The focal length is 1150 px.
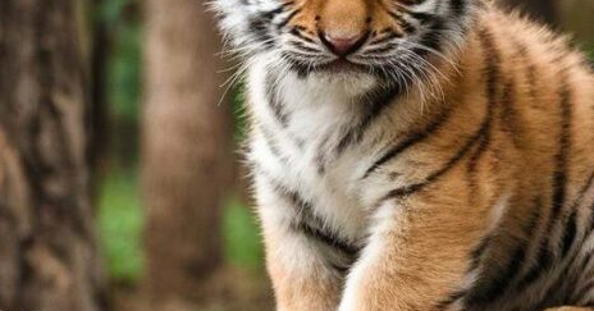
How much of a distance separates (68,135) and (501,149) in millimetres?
2356

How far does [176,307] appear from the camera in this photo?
918 centimetres

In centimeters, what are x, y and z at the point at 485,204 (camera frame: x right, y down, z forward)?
(50, 13, 301)

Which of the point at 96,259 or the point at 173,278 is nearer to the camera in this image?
the point at 96,259

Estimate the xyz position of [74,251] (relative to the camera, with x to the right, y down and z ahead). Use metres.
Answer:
(-0.93, 0.40, 4.94)

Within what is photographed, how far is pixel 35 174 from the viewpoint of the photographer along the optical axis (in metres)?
4.83

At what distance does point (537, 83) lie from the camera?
3.42 m

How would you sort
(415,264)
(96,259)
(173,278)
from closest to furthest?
(415,264) < (96,259) < (173,278)

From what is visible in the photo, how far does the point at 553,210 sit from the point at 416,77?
63cm

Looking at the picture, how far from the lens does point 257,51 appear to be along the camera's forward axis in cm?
332

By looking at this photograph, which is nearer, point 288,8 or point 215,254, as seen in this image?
point 288,8

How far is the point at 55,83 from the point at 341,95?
6.97 ft

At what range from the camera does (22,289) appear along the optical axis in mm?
4831

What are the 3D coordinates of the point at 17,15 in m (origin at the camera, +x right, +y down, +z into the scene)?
(-1.14, -0.57, 4.81)

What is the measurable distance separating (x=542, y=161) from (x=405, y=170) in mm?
497

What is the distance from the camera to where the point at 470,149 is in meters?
3.06

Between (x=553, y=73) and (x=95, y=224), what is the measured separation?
2368 mm

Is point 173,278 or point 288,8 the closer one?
point 288,8

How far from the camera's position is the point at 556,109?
3.40 m

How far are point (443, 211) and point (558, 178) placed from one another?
21.0 inches

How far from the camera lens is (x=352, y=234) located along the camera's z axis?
3217mm

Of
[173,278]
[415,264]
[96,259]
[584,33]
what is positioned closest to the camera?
[415,264]

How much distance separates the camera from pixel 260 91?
3369 millimetres
